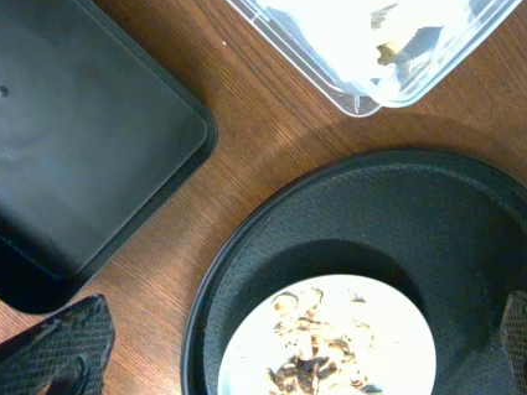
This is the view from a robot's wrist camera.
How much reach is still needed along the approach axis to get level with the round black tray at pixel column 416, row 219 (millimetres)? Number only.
225

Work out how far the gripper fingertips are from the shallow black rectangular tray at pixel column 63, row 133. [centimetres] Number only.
27.2

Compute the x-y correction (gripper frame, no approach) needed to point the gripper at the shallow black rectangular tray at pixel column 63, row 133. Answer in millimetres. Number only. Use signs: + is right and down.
-180, 29

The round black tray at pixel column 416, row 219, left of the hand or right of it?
right

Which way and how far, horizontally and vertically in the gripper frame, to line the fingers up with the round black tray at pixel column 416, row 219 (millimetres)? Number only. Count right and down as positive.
90, 118

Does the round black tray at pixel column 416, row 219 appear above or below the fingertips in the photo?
above

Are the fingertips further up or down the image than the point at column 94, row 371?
up

